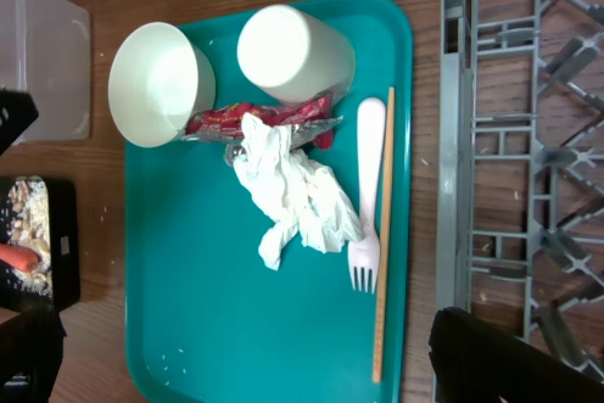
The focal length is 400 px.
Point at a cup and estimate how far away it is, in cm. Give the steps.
Pixel: (295, 48)
Endpoints: (276, 97), (316, 18)
Size in the image = √((316 − 276)² + (97 − 18)²) = 89 px
True size ≈ 6.1 cm
Depth = focal length × true size / size in the image = 400 × 6.1 / 89 = 27.4 cm
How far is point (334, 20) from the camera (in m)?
0.34
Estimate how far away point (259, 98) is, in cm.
37.5
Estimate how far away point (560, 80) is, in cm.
25.6
